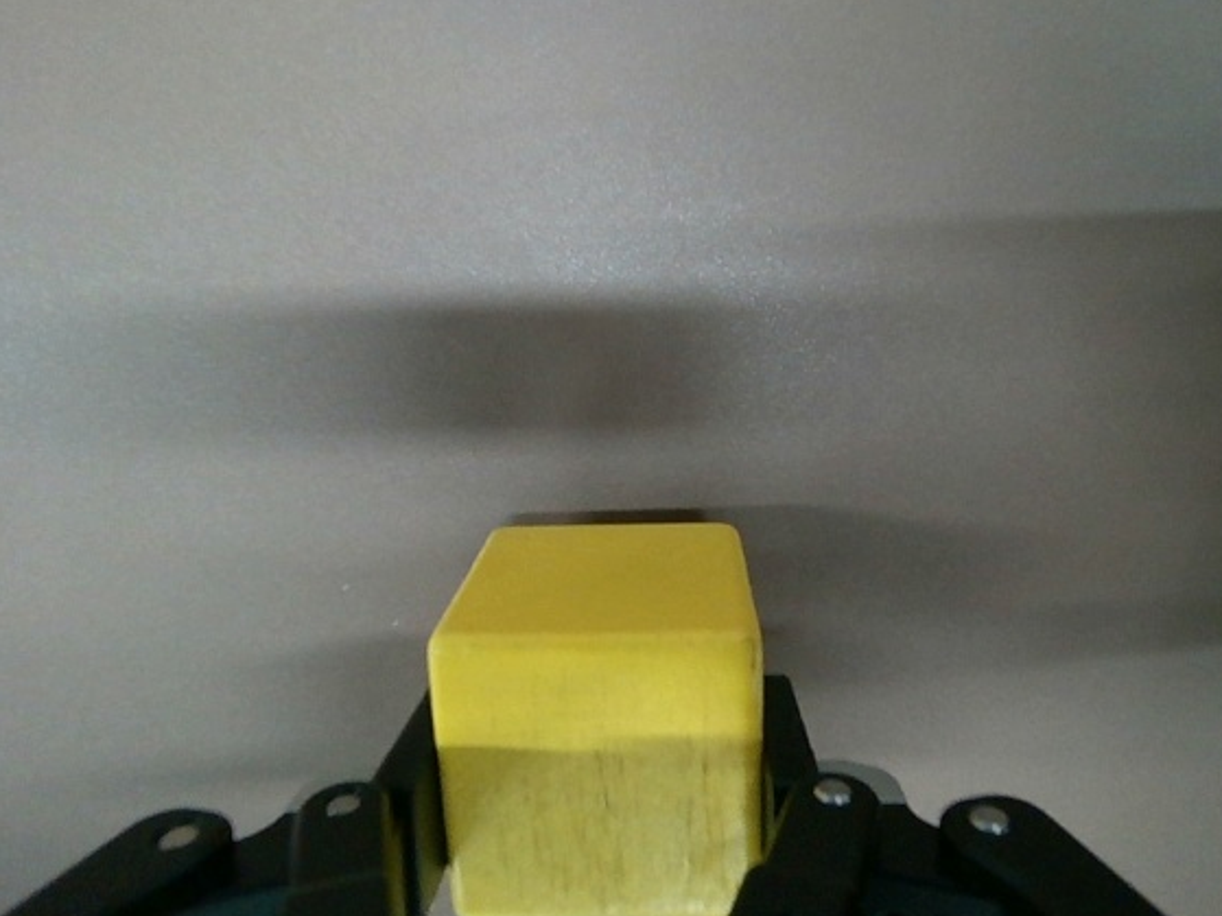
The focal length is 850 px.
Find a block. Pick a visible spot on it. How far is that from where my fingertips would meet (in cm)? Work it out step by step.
Where the fingertips would meet: at (609, 718), depth: about 16.4 cm
Block: at (595, 652), depth: about 12.1 cm
Ahead = object depth - fingertip depth = 12.1 - 16.4 = -4.3 cm
Right of the fingertips: about 0.1 cm
Down from the fingertips: about -2.5 cm
Total distance = sqrt(ahead^2 + right^2 + down^2) = sqrt((-4.3)^2 + 0.1^2 + (-2.5)^2) = 5.0 cm
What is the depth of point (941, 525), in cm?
19.0
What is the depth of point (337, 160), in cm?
17.8
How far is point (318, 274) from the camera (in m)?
0.18
